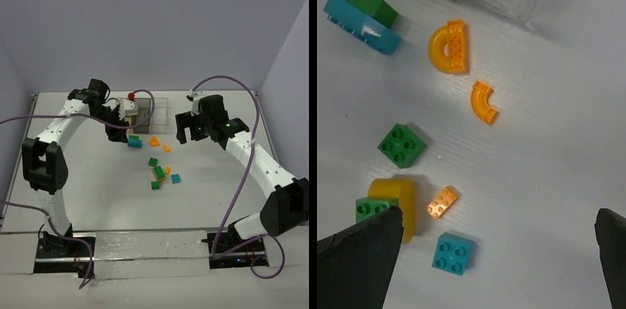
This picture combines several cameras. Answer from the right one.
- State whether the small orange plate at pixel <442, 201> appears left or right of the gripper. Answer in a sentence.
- From the hand's current position, the small orange plate at pixel <442, 201> is to the left.
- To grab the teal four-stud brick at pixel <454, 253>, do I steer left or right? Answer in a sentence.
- The teal four-stud brick at pixel <454, 253> lies to the gripper's left.
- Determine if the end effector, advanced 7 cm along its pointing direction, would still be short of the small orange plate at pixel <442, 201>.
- Yes
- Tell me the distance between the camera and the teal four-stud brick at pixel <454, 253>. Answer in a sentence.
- From the viewpoint of this photo, the teal four-stud brick at pixel <454, 253> is 32.3 cm away.
